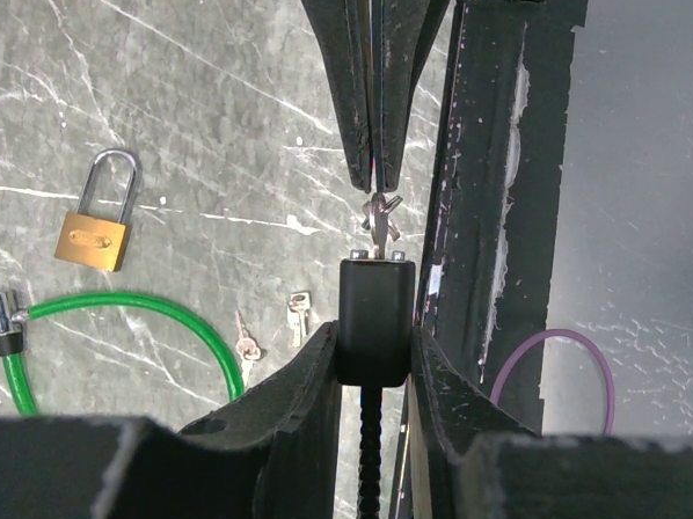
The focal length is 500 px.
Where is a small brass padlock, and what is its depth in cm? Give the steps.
Pixel: (93, 239)
Opposite edges: (86, 264), (115, 148)
Span in pixels = √((115 − 86)² + (264 − 148)²) = 120 px
Real span ≈ 11.5 cm
Depth = focal length × real span / span in pixels = 500 × 11.5 / 120 = 47.9 cm
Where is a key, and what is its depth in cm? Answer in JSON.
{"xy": [298, 315], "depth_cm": 47.8}
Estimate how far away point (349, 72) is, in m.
0.110
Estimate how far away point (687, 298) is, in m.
0.495
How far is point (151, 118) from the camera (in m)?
0.484
